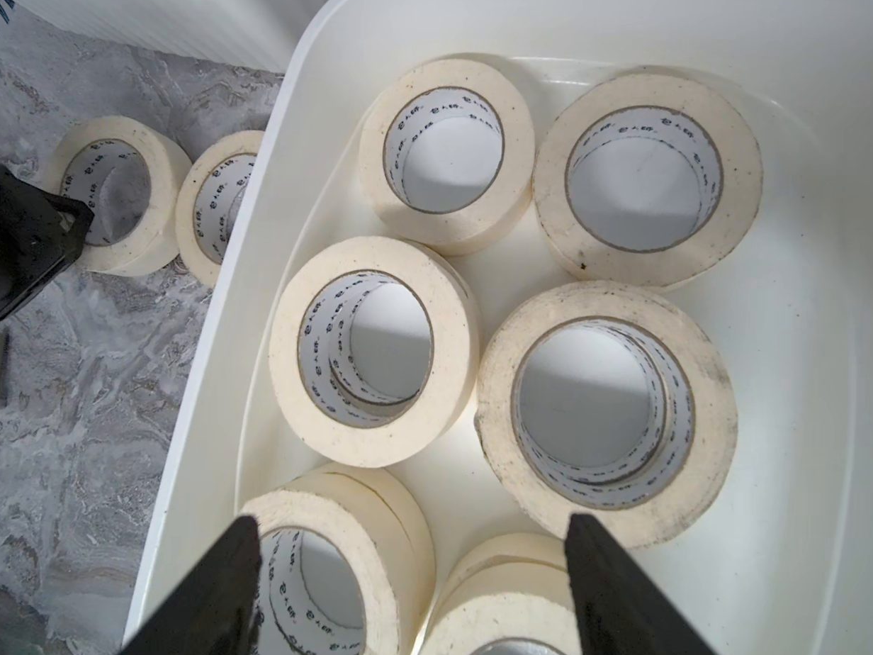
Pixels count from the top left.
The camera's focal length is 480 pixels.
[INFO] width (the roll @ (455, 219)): 118 millimeters
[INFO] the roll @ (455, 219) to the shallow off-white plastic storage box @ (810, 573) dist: 245 millimeters
